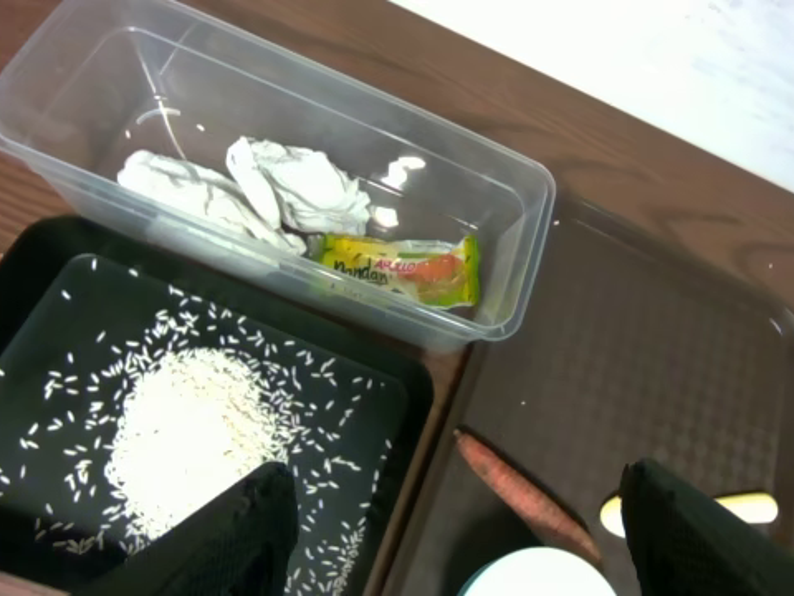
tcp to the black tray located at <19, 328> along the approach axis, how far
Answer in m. 0.221
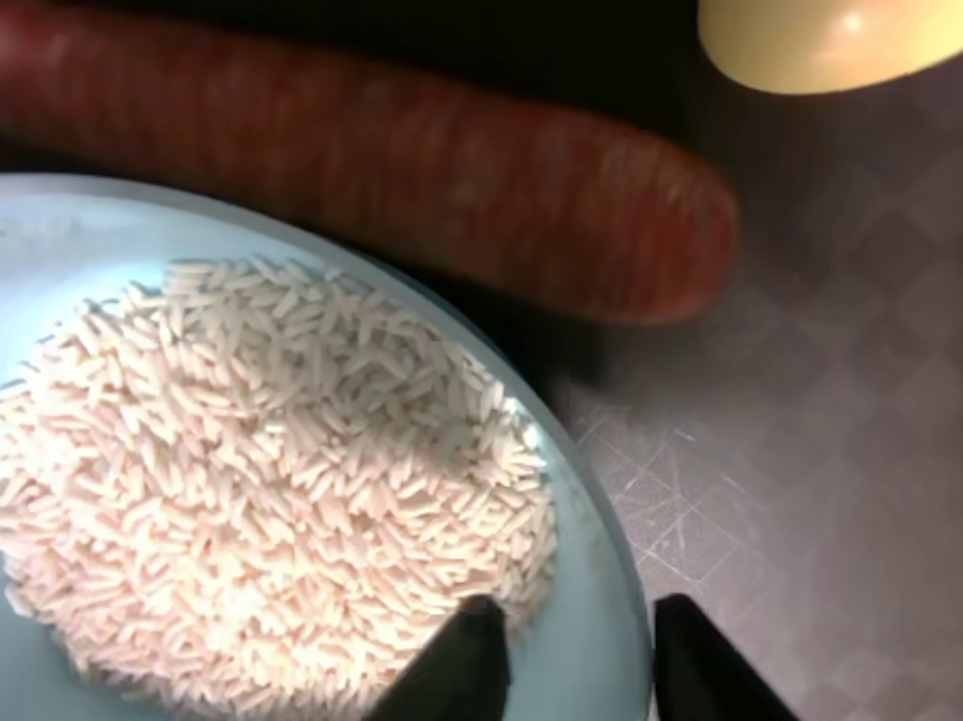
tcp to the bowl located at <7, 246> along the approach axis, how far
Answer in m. 0.024
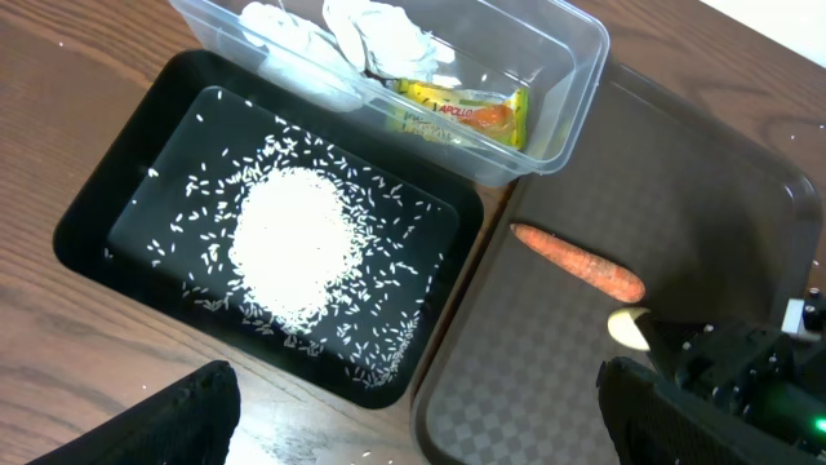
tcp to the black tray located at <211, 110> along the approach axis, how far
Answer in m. 0.290
